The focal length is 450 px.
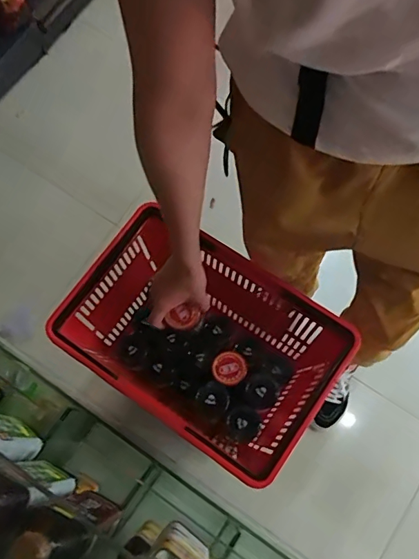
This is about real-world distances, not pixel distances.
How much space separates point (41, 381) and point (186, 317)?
0.501 m

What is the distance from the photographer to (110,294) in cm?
91.3

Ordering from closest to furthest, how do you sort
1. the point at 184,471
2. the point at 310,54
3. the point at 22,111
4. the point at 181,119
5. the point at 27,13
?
the point at 310,54
the point at 181,119
the point at 184,471
the point at 27,13
the point at 22,111

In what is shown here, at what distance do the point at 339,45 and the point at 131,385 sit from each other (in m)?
0.721

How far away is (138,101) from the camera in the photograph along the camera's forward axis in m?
0.451

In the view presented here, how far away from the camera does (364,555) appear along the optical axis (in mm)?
1211

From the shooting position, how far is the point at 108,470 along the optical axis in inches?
43.07

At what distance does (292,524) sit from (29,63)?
1.891 m

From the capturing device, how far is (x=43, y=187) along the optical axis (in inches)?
82.30

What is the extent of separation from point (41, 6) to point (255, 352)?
1.557 metres

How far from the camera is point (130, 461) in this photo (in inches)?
44.23

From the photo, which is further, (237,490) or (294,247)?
(237,490)

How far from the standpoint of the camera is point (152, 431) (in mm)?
1317

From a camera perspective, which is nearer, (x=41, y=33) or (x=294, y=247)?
(x=294, y=247)

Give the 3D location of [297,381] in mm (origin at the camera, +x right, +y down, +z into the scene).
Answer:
(180, 210, 906)

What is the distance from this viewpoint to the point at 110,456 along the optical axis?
111.1cm

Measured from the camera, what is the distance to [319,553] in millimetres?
1217

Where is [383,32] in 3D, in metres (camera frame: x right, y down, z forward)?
(0.112, -0.158, 0.316)

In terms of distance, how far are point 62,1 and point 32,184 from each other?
2.312ft

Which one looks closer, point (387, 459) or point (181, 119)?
point (181, 119)

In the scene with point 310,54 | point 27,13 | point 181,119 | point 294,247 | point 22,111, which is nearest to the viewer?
point 310,54

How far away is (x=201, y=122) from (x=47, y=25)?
1648 millimetres

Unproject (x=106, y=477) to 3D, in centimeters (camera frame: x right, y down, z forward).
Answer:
(-26.1, 50.2, 108.4)
